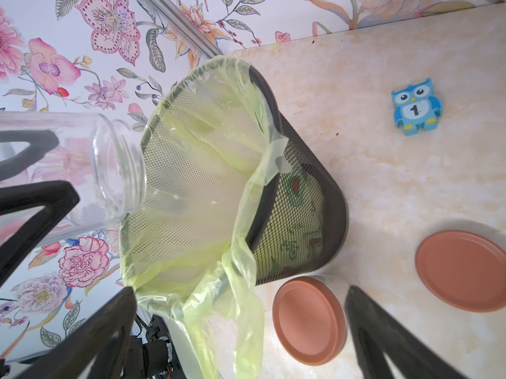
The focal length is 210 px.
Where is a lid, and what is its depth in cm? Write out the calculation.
Position in the image: (466, 270)
Endpoints: (453, 305), (481, 237)
Size in the image = sqrt((481 - 453)^2 + (305 - 237)^2) = 74 px
Real size ≈ 7.8 cm
Depth = focal length * real size / size in the image = 210 * 7.8 / 74 = 22.1 cm
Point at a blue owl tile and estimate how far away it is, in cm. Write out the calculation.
Position in the image: (418, 108)
Endpoints: (408, 86), (424, 130)
Size in the image = sqrt((424 - 408)^2 + (130 - 86)^2) = 47 px
Real size ≈ 6.7 cm
Depth = focal length * real size / size in the image = 210 * 6.7 / 47 = 29.9 cm
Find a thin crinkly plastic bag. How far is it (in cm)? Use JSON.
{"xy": [213, 145], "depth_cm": 31.4}
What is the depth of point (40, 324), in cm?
61.4
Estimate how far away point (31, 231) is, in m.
0.106
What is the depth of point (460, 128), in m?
0.283
